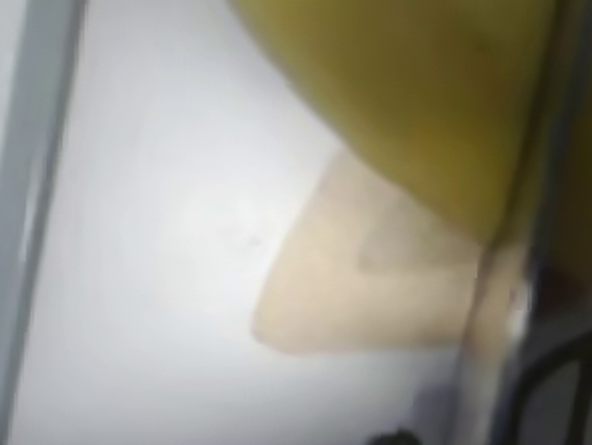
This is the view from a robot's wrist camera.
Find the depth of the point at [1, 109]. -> 148mm
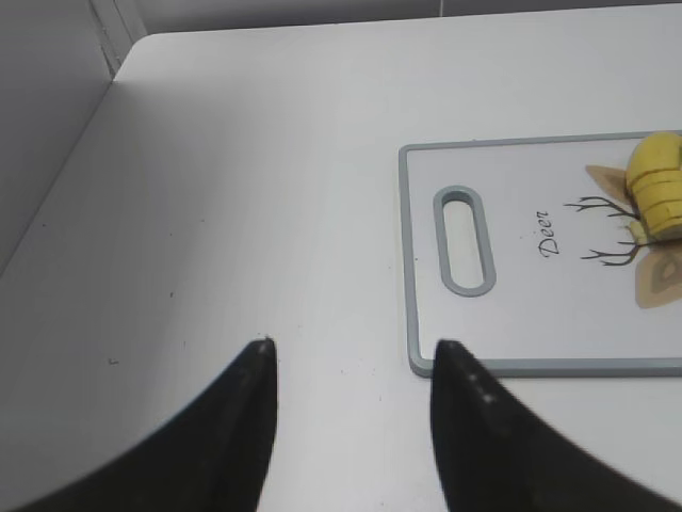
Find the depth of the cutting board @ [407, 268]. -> 400mm
